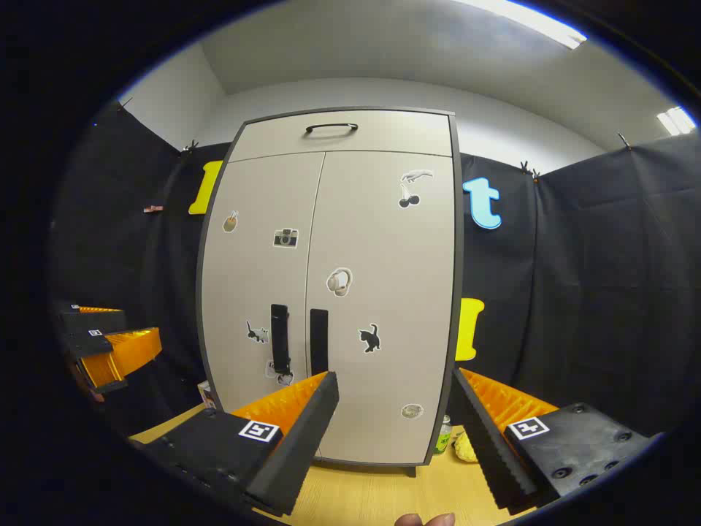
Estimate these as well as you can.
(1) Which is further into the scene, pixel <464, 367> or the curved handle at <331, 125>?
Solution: Pixel <464, 367>
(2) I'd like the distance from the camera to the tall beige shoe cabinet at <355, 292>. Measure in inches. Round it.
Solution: 15 in
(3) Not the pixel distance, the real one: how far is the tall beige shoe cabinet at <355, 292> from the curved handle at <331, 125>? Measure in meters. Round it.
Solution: 0.42 m
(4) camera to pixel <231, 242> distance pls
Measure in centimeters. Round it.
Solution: 47 cm
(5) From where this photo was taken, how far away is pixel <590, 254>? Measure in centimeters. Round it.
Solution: 53 cm
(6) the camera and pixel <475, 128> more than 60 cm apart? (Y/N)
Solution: Y
